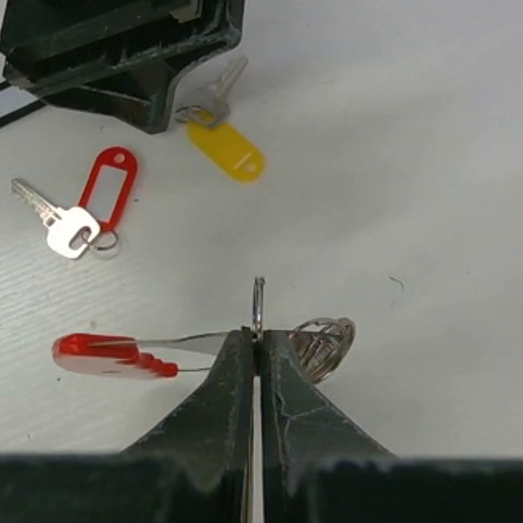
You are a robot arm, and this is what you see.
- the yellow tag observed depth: 33.7 centimeters
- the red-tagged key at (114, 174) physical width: 2.1 centimeters
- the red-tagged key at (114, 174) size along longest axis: 4.0 centimeters
